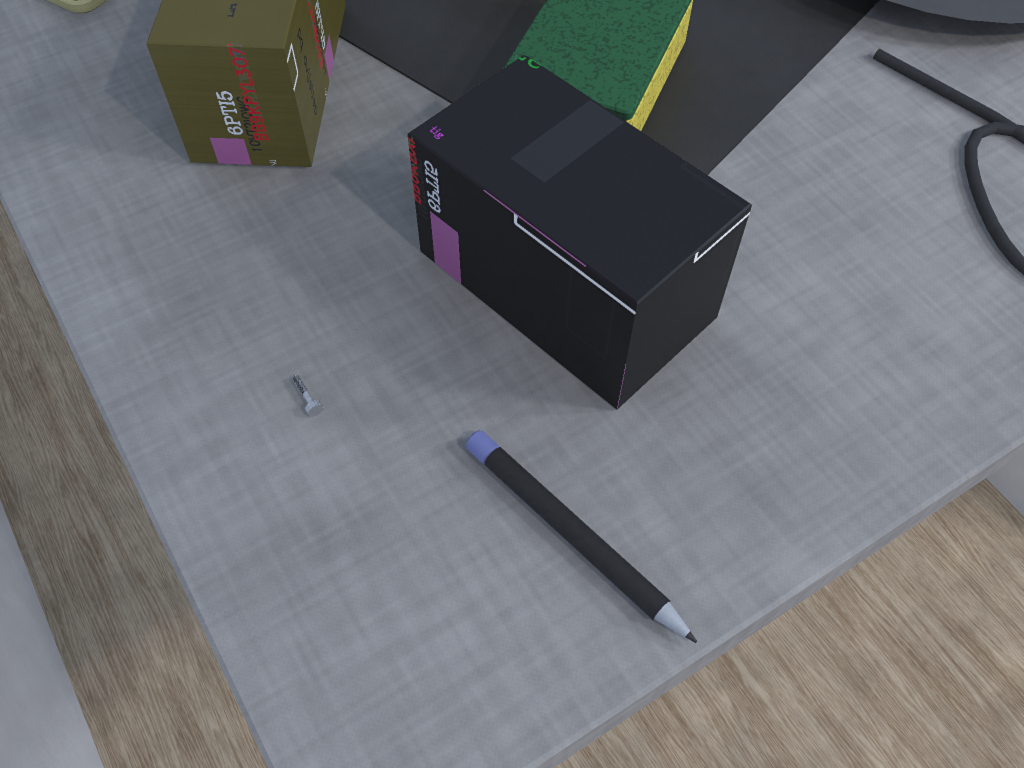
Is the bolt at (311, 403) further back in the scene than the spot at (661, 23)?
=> nope
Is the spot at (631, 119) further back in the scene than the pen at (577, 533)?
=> yep
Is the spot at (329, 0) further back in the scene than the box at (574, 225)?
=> yep
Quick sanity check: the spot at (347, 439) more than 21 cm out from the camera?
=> yep
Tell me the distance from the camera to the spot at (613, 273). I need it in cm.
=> ~36.0 cm
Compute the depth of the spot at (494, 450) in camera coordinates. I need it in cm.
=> ~39.5 cm
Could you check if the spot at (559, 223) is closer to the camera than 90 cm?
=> yep
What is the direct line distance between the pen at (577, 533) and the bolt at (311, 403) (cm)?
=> ~12.4 cm
